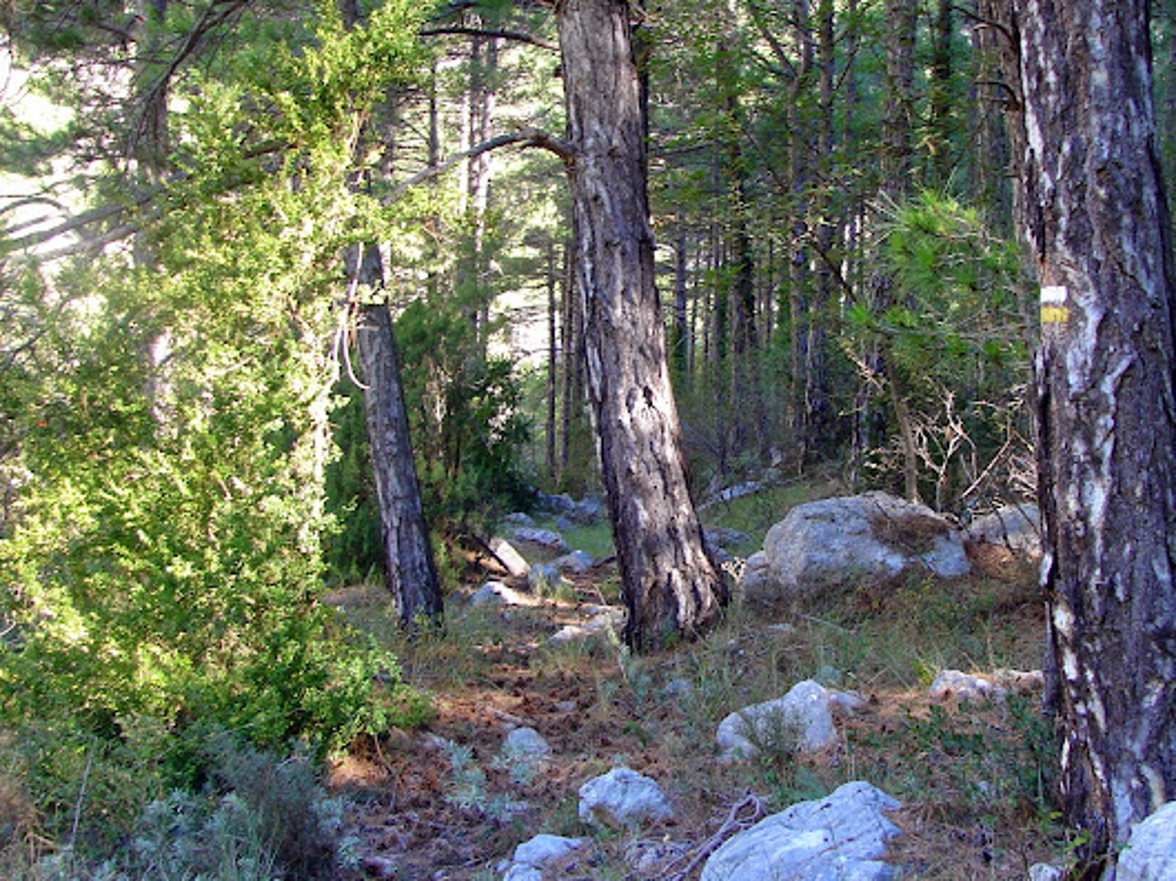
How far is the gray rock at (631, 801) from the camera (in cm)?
421.9
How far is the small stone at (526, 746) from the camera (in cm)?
531.4
